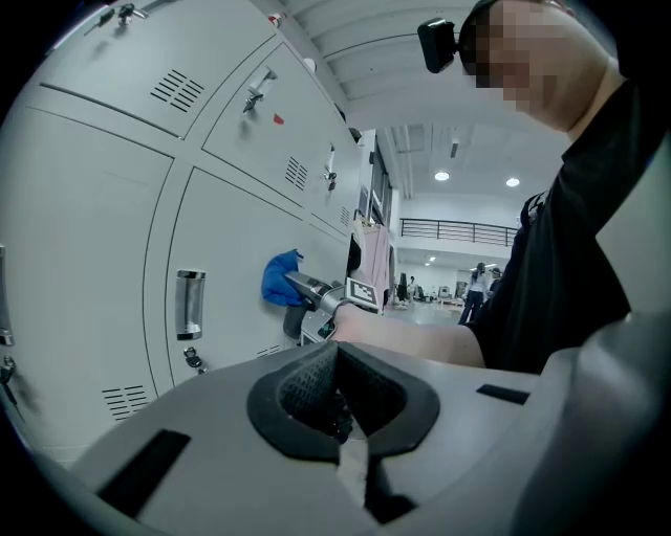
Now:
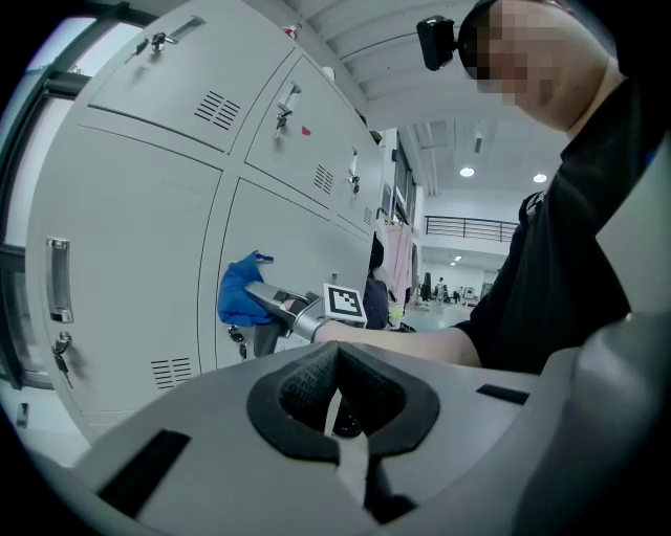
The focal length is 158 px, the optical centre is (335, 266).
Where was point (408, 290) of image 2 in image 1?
[386, 291]
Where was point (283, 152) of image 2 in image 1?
[250, 140]
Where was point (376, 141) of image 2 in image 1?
[355, 139]
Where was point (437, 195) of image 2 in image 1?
[412, 198]
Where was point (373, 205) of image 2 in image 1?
[351, 205]
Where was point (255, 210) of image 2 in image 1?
[211, 206]
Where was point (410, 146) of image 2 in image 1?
[387, 149]
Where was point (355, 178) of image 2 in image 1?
[332, 175]
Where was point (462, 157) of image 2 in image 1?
[438, 162]
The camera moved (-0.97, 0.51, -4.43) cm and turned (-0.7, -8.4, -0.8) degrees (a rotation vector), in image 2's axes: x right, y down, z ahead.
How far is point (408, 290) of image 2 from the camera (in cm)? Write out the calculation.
Same point in image 1: (386, 291)
Lens distortion: small
Without the rotation = (386, 291) rotated by (0.7, 8.4, 0.8) degrees = (413, 291)
Disparity in x = 413 - 408 = 5 px, too small to triangulate
Depth ~ 130.2 cm
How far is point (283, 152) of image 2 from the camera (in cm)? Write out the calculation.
Same point in image 1: (250, 140)
Lens distortion: too large to triangulate
Depth ~ 28.9 cm
